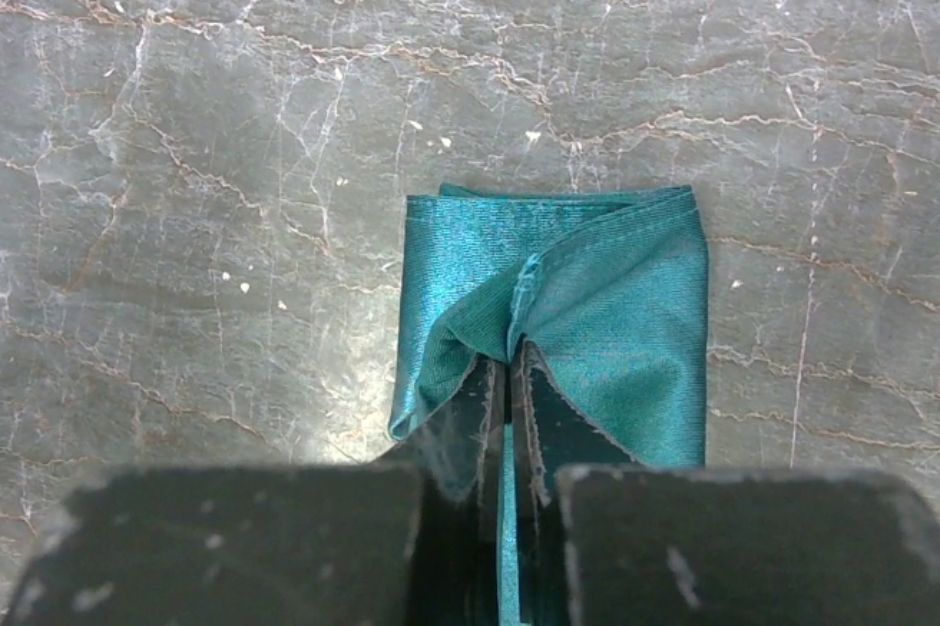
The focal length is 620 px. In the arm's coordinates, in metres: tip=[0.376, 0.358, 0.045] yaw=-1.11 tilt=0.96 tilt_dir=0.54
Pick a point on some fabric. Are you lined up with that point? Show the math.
Fabric: at (568, 271)
Where the gripper would land if lowered vertically: (523, 349)
Offset right in the picture ~ 0.014 m
Offset up in the picture ~ 0.022 m
Picture right, in the arm's axes = (cos(yaw), sin(yaw)) = (cos(-1.11), sin(-1.11)) = (0.445, -0.896)
Picture up, in the arm's axes = (-sin(yaw), cos(yaw)) = (0.896, 0.445)
Move = offset right * picture right + offset up * picture up = 0.014 * (0.445, -0.896) + 0.022 * (0.896, 0.445) = (0.026, -0.003) m
Goal = tip + move = (0.376, 0.358) + (0.026, -0.003) = (0.402, 0.355) m
Length of the move = sqrt(0.026**2 + (-0.003)**2) = 0.026 m
Lined up (within 0.02 m)? 0.026 >= 0.02, so no
